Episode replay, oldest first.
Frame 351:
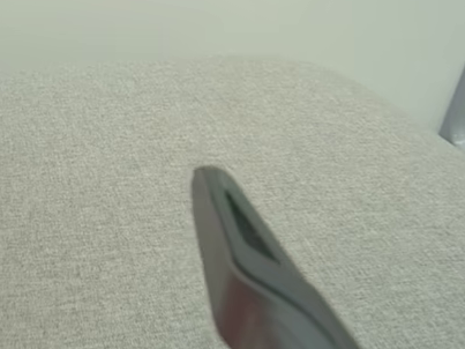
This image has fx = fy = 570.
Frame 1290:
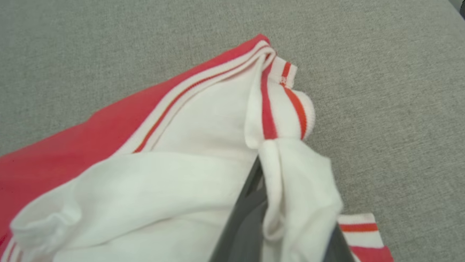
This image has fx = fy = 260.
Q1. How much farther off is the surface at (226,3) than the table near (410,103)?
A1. About 58 mm further away.

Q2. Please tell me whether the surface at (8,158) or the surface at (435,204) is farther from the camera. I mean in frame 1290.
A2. I think the surface at (8,158).

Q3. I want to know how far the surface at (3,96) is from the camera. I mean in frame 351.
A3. It's 401 mm away.

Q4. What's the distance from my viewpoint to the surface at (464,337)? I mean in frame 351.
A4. Depth: 295 mm.

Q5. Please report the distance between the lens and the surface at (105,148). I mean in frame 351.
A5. I'd say 358 mm.

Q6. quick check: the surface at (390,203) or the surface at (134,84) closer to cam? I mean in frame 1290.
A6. Should be the surface at (390,203).

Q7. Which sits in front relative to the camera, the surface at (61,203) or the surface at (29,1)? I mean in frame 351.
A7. The surface at (61,203) is closer to the camera.

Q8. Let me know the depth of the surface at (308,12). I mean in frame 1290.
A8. Its depth is about 208 mm.

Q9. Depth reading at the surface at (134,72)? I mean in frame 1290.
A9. Close to 201 mm.

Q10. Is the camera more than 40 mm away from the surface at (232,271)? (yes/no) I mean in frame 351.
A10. yes

